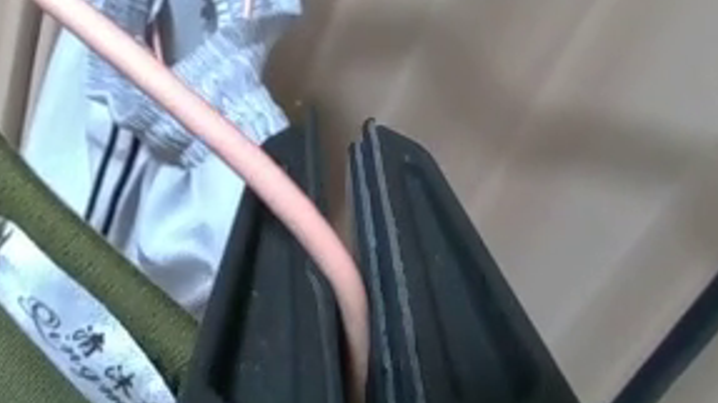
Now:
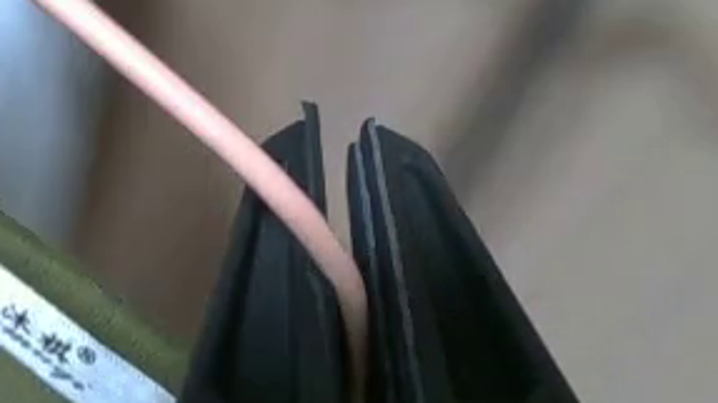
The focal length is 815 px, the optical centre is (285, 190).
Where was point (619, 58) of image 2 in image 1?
out of view
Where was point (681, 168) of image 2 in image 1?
out of view
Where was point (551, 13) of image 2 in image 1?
out of view
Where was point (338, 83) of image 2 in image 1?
[511, 266]
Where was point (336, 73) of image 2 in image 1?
[509, 257]
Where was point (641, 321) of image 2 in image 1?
out of view
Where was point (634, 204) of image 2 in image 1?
out of view
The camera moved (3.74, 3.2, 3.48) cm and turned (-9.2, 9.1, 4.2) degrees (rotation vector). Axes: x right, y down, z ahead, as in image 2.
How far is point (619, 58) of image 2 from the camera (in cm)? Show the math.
Same point in image 1: out of view, so can't triangulate
Depth ≈ 65.5 cm
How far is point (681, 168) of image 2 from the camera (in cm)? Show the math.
Same point in image 1: out of view, so can't triangulate
Depth ≈ 71.6 cm
